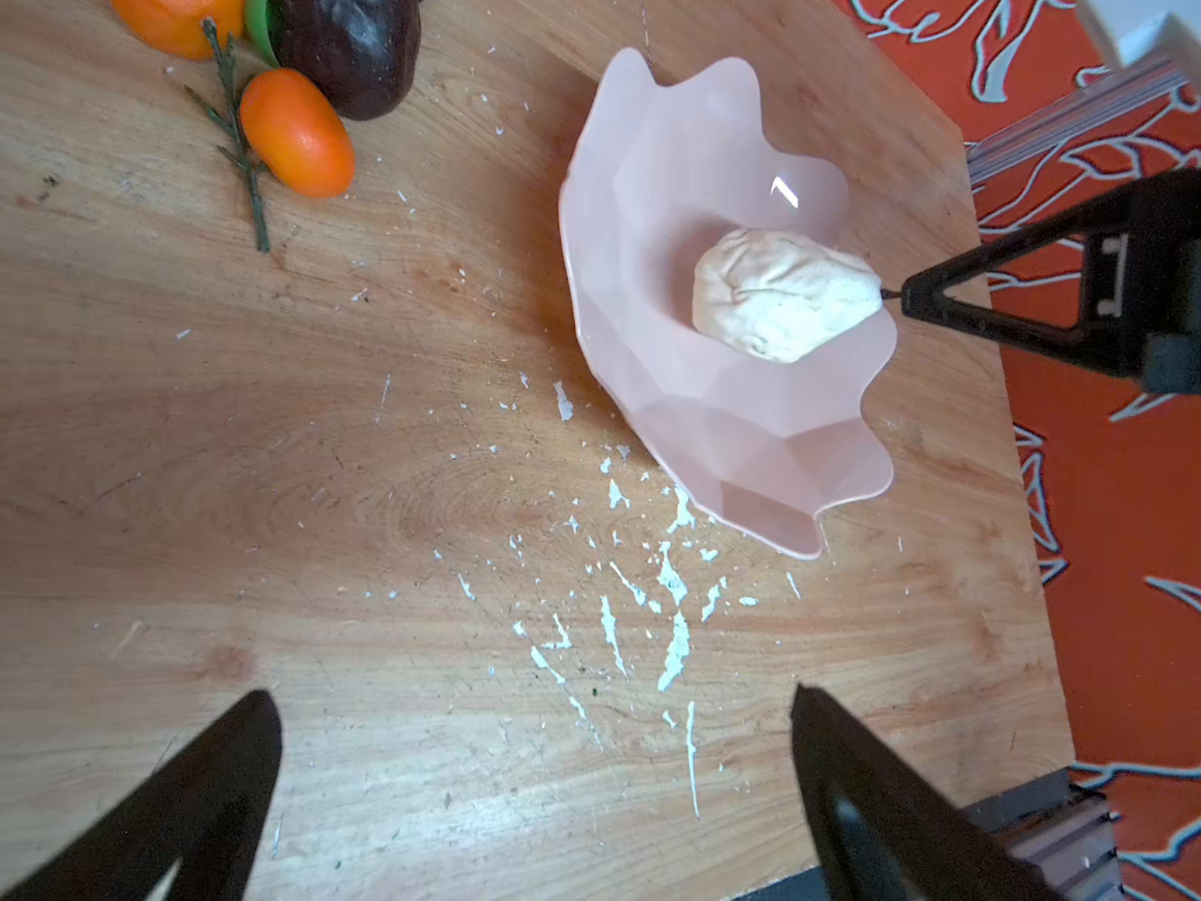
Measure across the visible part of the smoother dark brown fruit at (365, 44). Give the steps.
Real size ≈ 5.3 cm
Edge pixels: (276, 44), (419, 44)
Size in the image = 419 - 276 = 143 px
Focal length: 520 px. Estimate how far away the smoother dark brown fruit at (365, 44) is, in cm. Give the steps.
Depth = focal length · real size / size in the image = 520 · 5.3 / 143 = 19.3 cm
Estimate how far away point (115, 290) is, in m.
0.181
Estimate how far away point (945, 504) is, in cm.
47.7
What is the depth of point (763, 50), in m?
0.456
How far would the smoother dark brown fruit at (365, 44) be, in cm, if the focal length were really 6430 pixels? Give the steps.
Depth = focal length · real size / size in the image = 6430 · 5.3 / 143 = 238.3 cm
